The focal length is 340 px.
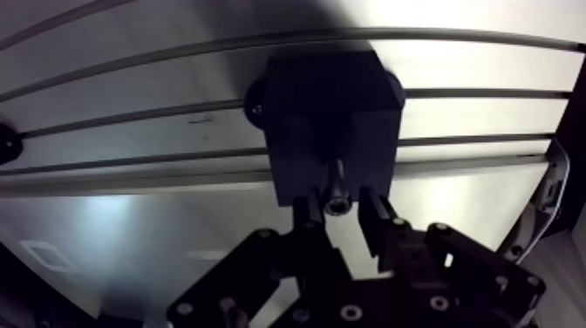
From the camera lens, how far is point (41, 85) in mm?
237

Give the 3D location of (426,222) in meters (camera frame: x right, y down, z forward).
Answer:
(0.158, 0.059, 0.334)

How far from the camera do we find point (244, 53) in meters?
0.219

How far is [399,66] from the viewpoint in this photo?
0.723 feet

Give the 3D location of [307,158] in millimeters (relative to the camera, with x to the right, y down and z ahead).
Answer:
(15, -5, 191)

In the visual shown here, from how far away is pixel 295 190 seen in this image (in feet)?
0.686

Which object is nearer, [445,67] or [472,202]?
[445,67]

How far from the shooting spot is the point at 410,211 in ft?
1.054

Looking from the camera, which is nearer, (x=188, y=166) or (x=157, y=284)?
(x=188, y=166)

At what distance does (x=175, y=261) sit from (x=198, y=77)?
0.901ft

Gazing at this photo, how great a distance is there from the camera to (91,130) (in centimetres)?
27.0

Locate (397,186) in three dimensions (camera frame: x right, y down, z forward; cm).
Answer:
(10.8, 1.7, 29.5)

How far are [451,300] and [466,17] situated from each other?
0.193 m

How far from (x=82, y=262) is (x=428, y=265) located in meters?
0.511

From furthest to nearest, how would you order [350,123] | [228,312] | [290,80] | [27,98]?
[27,98] > [290,80] > [350,123] > [228,312]

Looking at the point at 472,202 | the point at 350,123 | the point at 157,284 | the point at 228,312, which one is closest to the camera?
the point at 228,312

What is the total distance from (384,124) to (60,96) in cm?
26.1

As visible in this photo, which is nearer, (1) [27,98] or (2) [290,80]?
(2) [290,80]

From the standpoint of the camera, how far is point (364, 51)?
8.34 inches

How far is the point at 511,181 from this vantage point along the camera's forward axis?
28.5 centimetres

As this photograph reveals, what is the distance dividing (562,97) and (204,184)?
1.149ft

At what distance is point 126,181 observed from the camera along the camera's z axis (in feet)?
1.034

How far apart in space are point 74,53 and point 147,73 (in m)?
0.066
